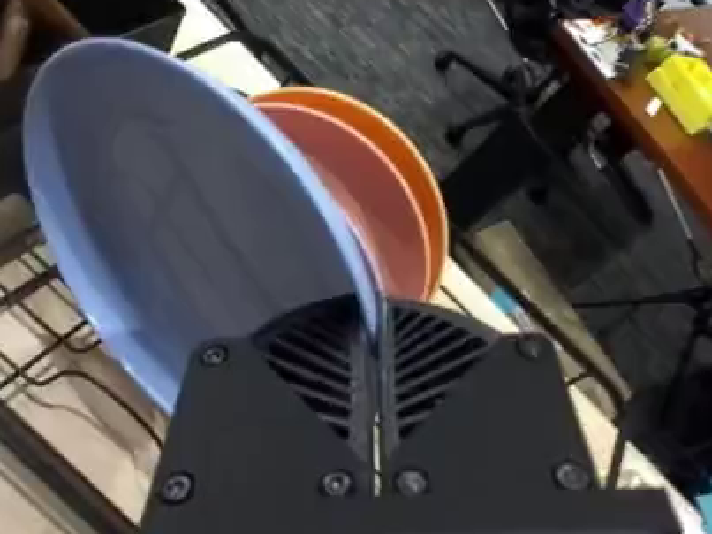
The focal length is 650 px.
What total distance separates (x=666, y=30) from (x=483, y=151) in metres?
0.580

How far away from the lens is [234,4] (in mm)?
2043

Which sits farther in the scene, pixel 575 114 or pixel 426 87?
pixel 426 87

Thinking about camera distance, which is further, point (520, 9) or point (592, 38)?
point (520, 9)

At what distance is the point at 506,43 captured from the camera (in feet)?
9.743

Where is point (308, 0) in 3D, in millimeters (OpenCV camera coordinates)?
(-168, -944, 2276)

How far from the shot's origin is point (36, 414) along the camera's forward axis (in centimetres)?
35.8

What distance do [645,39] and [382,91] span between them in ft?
3.325

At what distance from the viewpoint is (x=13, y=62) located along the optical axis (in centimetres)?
33.9

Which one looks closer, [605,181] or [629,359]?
[629,359]

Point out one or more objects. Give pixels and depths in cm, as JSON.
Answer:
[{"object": "orange plate", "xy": [387, 184], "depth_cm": 35.3}]

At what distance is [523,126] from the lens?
1529 millimetres

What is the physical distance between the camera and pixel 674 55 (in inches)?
55.43

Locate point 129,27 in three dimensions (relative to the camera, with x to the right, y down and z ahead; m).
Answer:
(-0.142, -0.151, 0.407)

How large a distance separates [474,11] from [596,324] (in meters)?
1.585

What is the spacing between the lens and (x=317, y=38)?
2.207 meters

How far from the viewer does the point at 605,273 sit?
2.435 metres

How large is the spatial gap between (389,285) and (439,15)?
2638 mm
